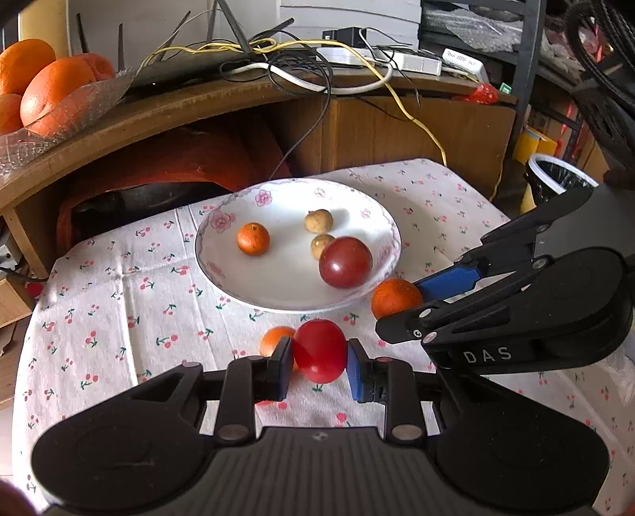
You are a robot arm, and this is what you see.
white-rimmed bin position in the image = 556,174
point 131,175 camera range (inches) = 11.8
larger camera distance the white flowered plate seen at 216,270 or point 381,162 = point 381,162
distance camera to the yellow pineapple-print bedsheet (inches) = not visible
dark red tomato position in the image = 345,261
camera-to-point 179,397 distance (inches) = 2.8
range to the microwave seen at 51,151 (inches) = not found
